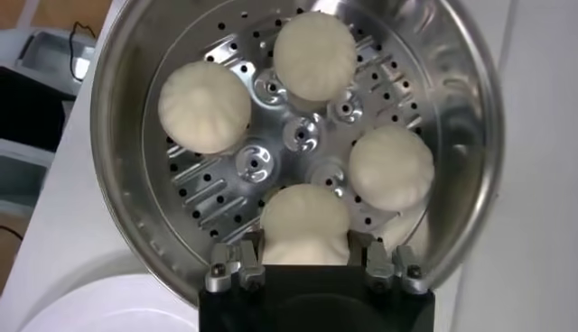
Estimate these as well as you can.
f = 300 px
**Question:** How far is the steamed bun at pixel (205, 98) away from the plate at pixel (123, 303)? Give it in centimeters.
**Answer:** approx 29.9 cm

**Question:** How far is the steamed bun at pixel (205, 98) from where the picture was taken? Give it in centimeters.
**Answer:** Close to 23.0 cm.

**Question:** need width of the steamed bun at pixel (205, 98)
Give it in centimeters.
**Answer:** Around 7.3 cm across.

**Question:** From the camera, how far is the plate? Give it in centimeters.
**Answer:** Somewhere near 36.7 cm.

